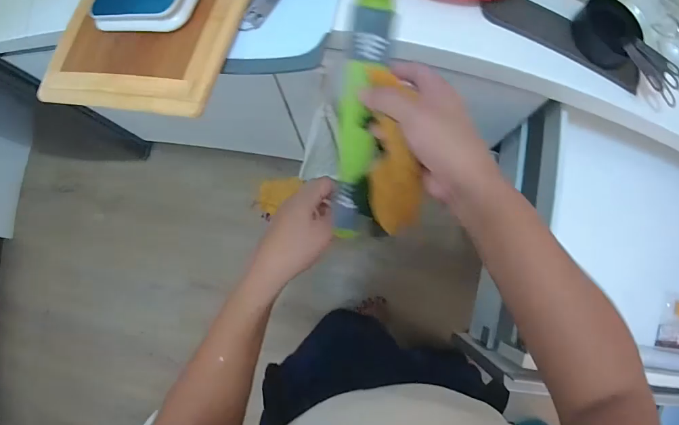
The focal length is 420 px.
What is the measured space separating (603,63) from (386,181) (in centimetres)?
36.2

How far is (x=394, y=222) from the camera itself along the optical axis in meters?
0.348

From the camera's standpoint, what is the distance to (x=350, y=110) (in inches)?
13.07

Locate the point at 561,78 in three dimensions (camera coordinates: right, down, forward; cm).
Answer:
(26.7, -17.0, 43.8)

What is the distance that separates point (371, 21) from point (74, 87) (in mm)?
366

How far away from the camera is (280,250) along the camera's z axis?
371mm

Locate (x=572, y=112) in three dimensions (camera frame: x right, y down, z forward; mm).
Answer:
(323, -149, 508)

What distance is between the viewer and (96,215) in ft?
3.972

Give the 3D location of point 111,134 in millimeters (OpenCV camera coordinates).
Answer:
(-749, -279, 1218)

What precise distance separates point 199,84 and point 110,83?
4.65 inches

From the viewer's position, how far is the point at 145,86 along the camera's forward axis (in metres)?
0.416

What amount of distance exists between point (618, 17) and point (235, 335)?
1.897ft

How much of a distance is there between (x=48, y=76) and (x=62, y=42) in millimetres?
53

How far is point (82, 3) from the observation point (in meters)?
0.451

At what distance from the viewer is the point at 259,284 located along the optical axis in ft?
1.195

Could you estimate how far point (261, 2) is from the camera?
0.440 metres

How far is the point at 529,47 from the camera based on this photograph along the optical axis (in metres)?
0.440
